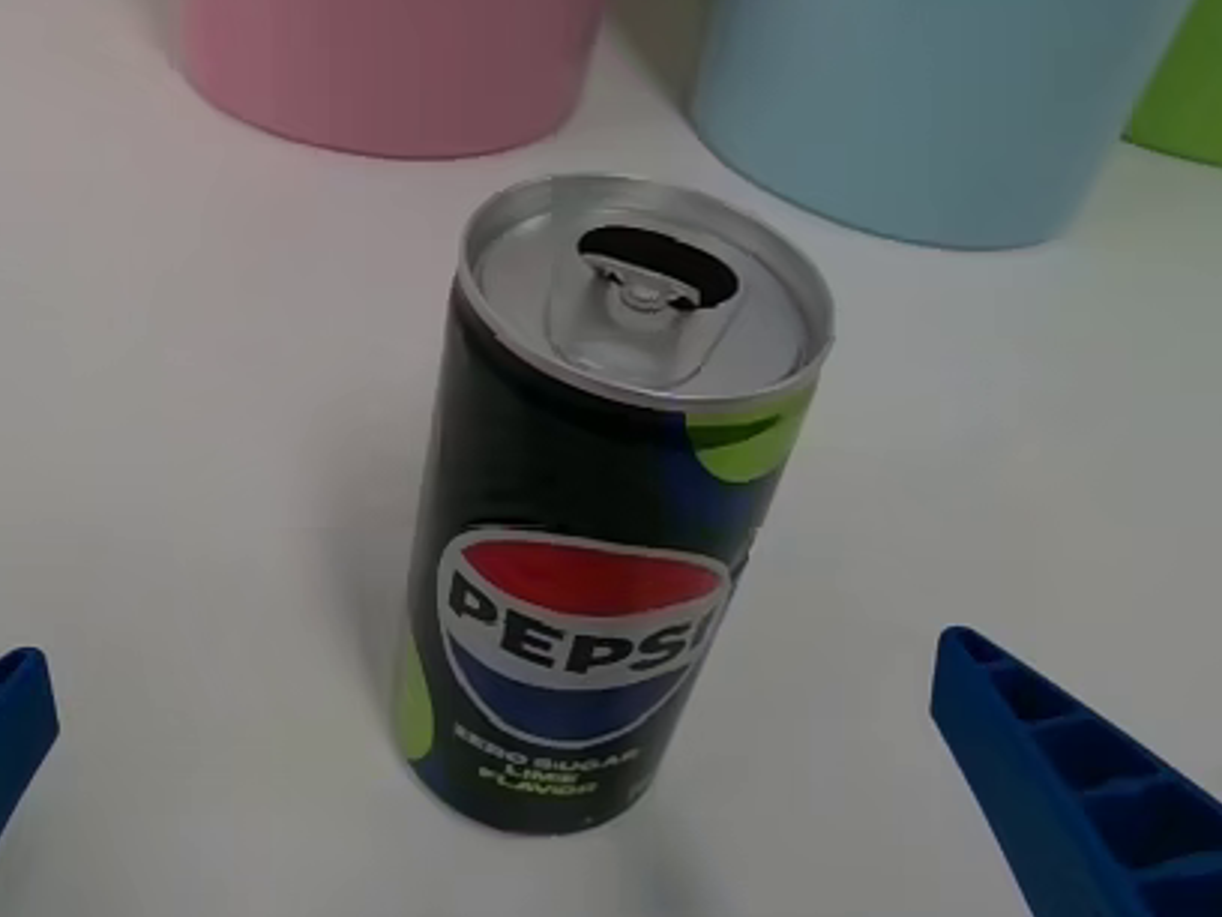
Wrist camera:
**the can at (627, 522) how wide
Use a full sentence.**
The width of the can at (627, 522) is 4.9 centimetres.

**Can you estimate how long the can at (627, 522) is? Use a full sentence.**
The estimate for the length of the can at (627, 522) is 11.0 centimetres.

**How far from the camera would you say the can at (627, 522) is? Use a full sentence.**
The estimated depth of the can at (627, 522) from the camera is 15.3 centimetres.

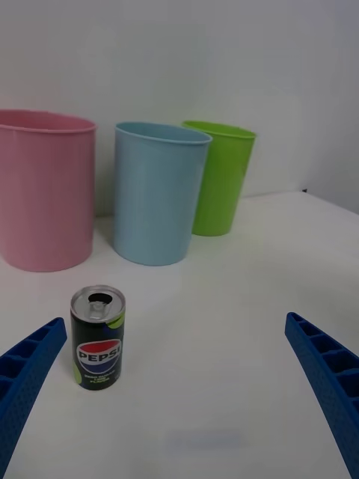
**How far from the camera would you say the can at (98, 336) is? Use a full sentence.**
The estimated depth of the can at (98, 336) from the camera is 27.3 centimetres.

